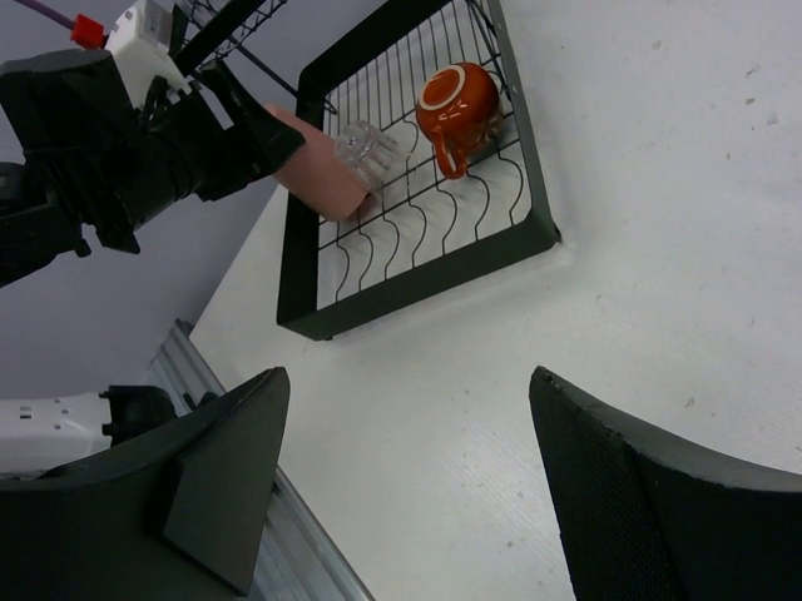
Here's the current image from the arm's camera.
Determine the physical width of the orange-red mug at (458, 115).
76 mm

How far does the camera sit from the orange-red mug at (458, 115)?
444 mm

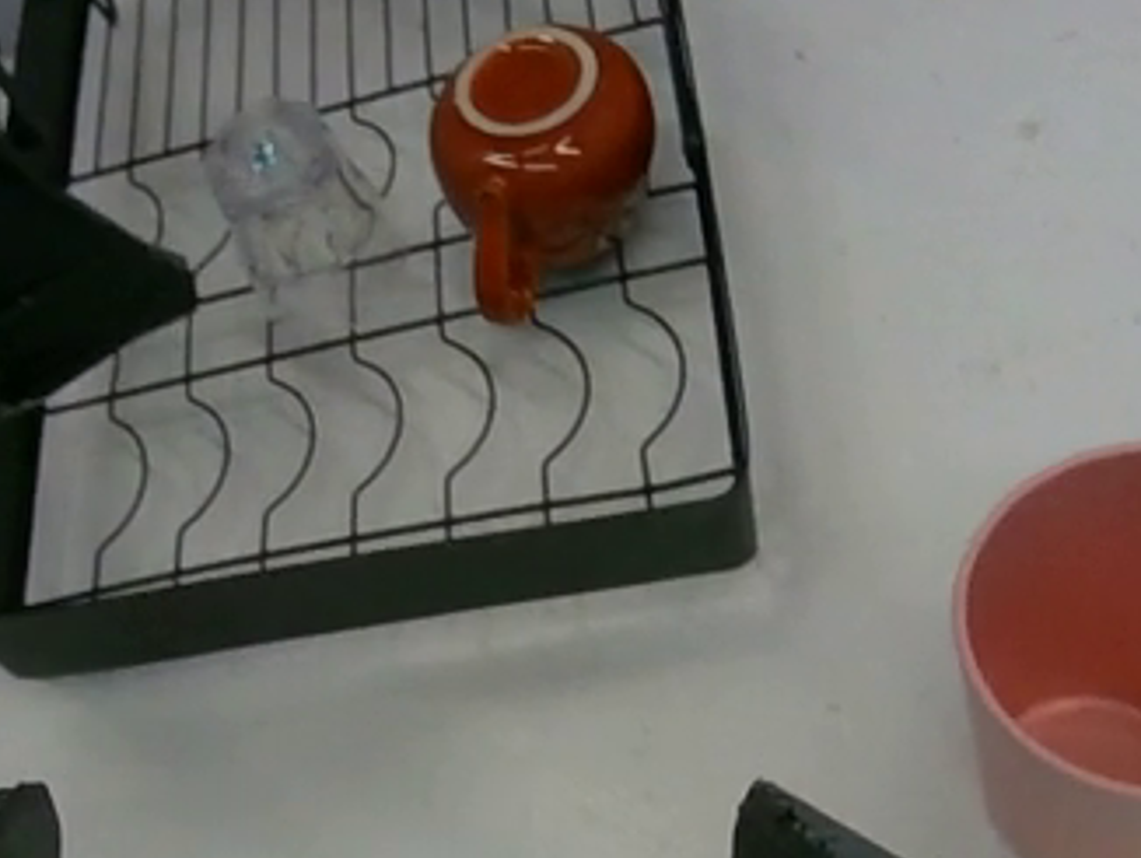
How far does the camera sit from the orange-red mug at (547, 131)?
471 mm

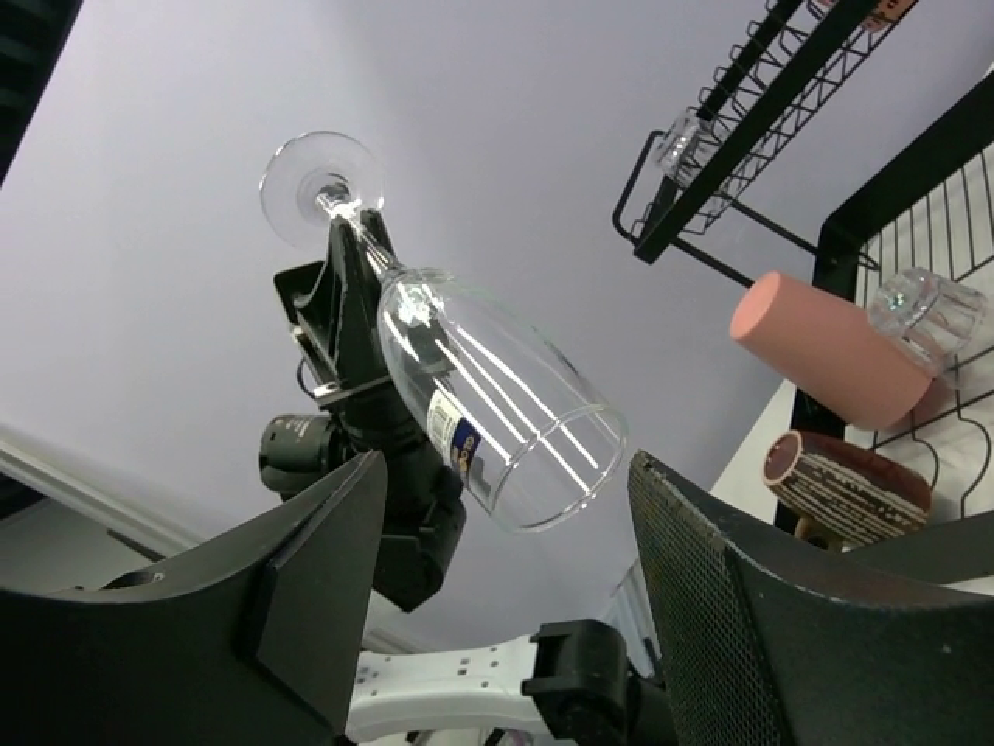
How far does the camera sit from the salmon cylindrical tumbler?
439 mm

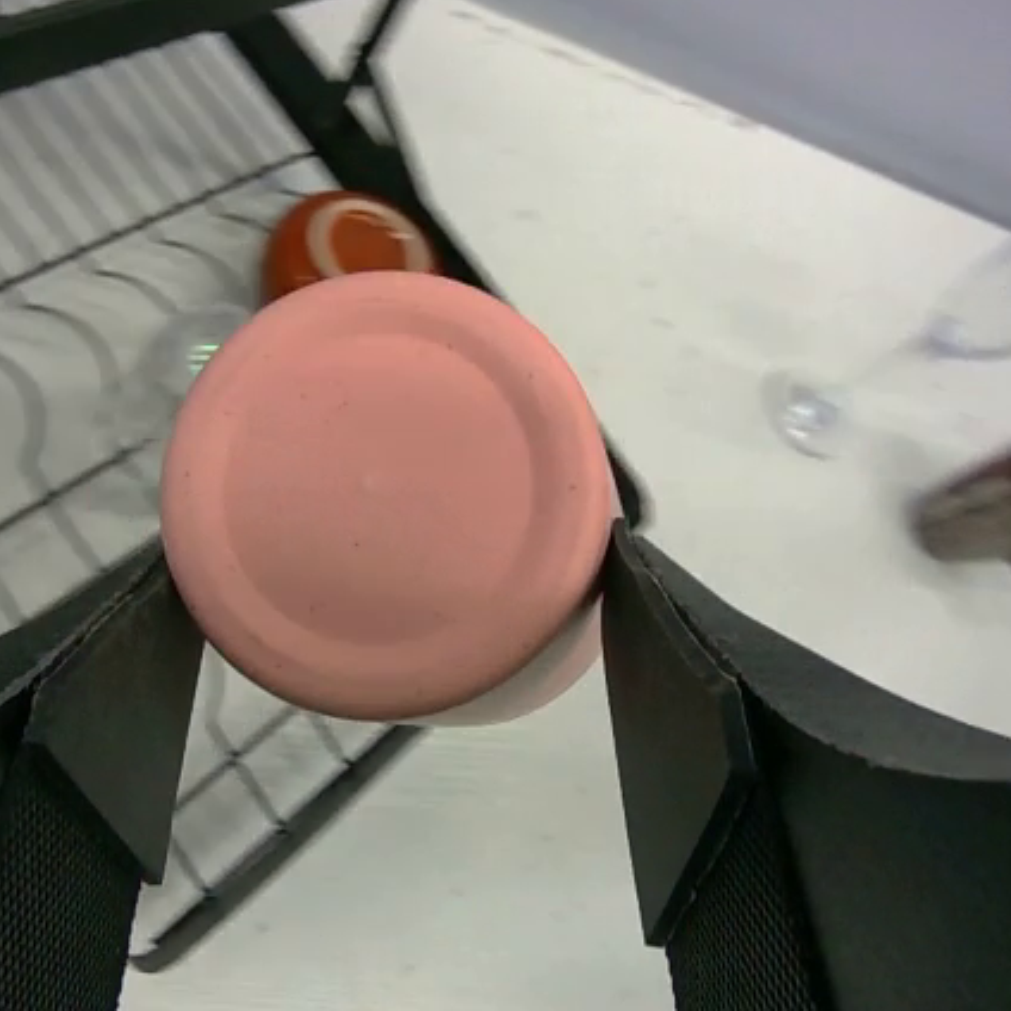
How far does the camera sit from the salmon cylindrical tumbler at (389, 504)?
126 mm

